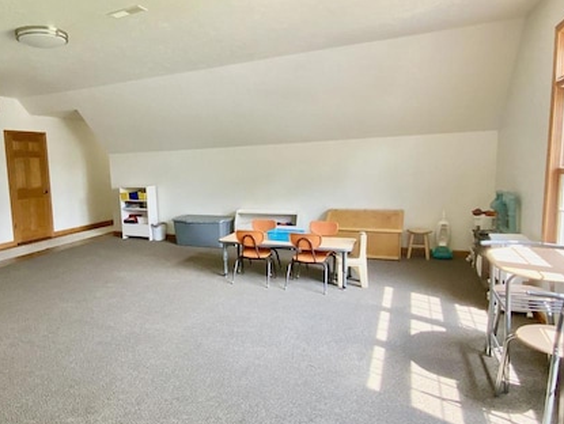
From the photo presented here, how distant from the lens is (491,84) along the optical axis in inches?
183

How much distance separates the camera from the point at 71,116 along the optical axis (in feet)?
23.8

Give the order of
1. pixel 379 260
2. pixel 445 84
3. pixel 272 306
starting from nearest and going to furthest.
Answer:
1. pixel 272 306
2. pixel 445 84
3. pixel 379 260

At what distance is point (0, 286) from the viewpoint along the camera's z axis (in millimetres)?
4389

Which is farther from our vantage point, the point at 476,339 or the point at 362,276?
the point at 362,276

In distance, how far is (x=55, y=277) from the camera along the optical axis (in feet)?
15.5

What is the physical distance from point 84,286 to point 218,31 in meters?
3.41

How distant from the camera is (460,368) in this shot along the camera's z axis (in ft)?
9.25

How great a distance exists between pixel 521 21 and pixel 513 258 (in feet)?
9.39

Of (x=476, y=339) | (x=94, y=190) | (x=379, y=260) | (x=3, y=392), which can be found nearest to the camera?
(x=3, y=392)

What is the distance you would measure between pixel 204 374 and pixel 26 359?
145 centimetres

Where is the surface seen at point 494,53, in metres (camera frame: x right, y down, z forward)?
(2.35, -1.80, 4.26)

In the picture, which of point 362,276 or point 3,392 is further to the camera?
point 362,276

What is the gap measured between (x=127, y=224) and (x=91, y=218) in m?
1.62

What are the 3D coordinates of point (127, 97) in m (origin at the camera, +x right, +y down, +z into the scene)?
(-2.52, -1.86, 5.55)

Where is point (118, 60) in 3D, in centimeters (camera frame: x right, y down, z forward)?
(-202, -187, 420)

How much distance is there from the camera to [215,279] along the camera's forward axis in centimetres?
473

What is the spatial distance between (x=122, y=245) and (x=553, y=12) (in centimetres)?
661

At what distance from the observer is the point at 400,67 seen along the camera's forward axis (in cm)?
451

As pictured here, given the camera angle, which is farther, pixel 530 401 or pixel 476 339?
pixel 476 339

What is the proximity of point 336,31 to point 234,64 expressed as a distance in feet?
5.02

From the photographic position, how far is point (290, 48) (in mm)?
4179

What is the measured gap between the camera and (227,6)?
2.91 m
